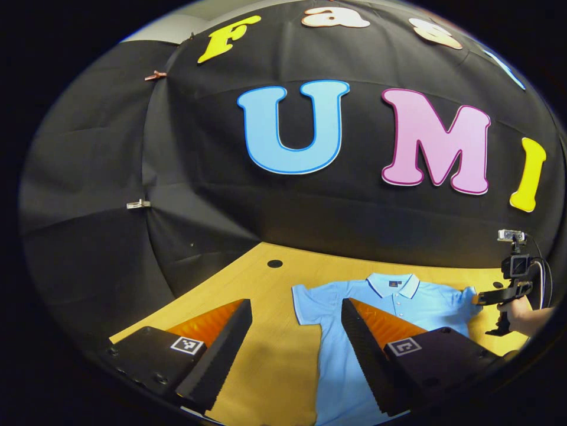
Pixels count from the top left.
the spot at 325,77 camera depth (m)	0.395
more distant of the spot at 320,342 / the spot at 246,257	spot at 246,257
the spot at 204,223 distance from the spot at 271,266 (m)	0.333
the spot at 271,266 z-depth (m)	0.599
